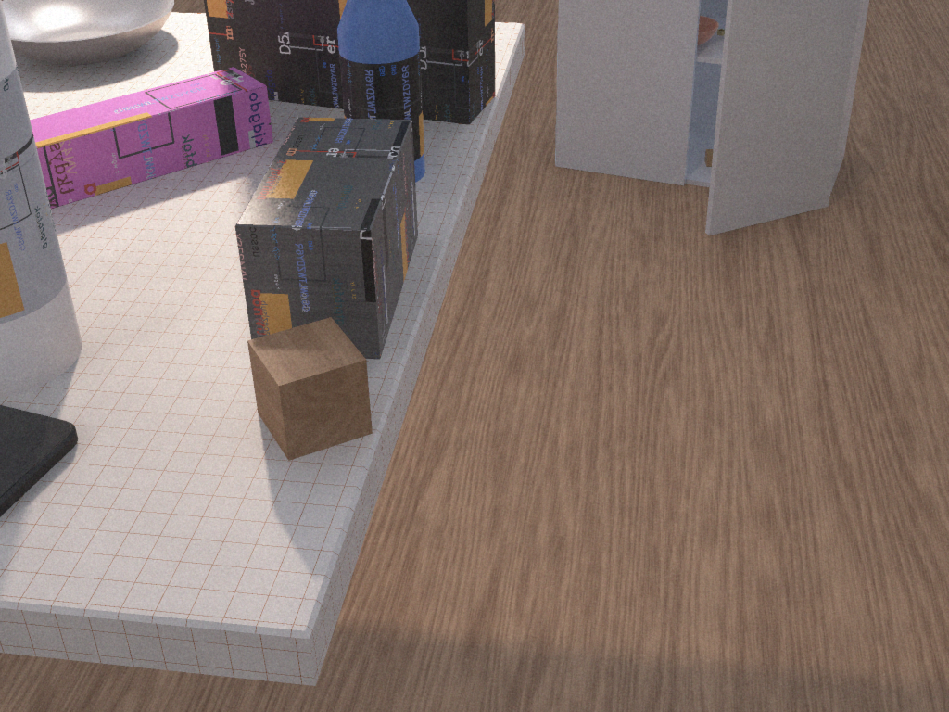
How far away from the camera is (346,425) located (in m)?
0.550

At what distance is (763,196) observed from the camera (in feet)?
7.504

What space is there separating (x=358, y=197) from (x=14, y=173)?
0.520ft

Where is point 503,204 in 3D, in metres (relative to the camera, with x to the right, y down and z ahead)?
(0.058, -0.301, 2.413)

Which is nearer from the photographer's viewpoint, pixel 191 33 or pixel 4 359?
pixel 4 359

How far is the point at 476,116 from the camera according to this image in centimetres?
86.7

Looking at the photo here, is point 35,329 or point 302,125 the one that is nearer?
point 35,329

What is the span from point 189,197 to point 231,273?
4.17 inches

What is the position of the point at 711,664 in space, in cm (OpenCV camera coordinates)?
(27.6, 35.9, 141.4)

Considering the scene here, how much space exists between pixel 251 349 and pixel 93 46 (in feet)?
1.601

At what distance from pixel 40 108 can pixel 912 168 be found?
204.2cm

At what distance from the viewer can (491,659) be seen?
4.679ft

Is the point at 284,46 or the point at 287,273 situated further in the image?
the point at 284,46

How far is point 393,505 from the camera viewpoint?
1659mm

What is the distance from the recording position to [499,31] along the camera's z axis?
3.354ft

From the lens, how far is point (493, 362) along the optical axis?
6.387ft

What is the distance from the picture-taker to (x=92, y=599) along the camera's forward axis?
474 millimetres

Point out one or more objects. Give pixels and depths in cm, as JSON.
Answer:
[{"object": "box", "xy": [150, 133], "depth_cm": 77.8}, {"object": "cube", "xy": [310, 387], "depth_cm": 53.0}]
